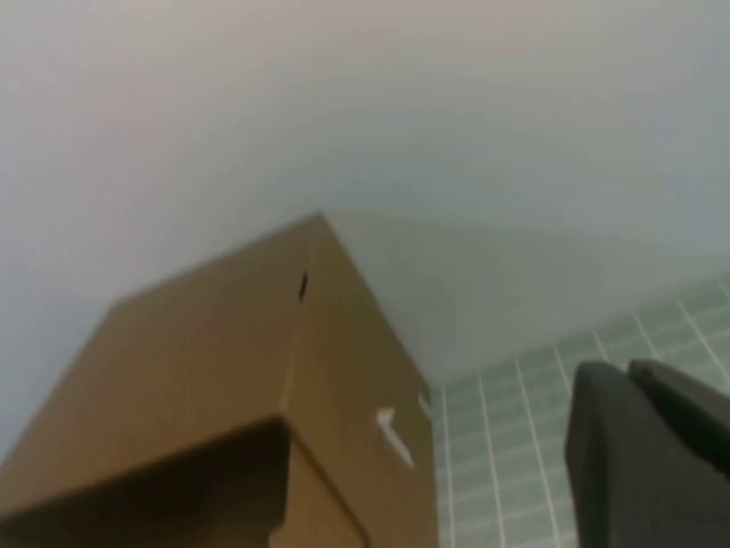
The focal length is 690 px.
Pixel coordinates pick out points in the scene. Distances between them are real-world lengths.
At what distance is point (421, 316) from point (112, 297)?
342 mm

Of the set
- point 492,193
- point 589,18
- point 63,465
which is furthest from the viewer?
point 492,193

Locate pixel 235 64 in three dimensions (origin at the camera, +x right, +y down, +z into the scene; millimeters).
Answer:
(-107, -192, 613)

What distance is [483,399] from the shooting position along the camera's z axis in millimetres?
782

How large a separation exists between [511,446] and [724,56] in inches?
16.35

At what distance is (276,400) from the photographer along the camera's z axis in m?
0.45

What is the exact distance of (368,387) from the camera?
618 mm

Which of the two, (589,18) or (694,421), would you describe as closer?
(694,421)

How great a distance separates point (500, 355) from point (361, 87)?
0.36 m

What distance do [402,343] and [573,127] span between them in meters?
0.30

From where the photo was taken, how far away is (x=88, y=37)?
1.977ft

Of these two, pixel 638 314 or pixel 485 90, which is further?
pixel 638 314

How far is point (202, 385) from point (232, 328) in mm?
71

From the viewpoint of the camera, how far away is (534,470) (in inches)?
26.11

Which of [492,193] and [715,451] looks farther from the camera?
[492,193]

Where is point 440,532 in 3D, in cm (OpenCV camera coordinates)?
(8.0, 23.7, 65.5)

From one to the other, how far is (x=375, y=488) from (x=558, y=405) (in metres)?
0.27

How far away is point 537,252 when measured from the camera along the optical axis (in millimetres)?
735

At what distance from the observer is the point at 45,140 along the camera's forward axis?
65.5cm

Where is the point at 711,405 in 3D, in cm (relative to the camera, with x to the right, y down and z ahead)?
(4.5, 1.6, 8.9)

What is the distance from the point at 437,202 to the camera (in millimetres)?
697

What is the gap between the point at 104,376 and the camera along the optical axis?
61.1 cm

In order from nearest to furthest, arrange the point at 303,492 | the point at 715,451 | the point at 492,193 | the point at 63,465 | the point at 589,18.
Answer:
the point at 715,451 → the point at 303,492 → the point at 63,465 → the point at 589,18 → the point at 492,193
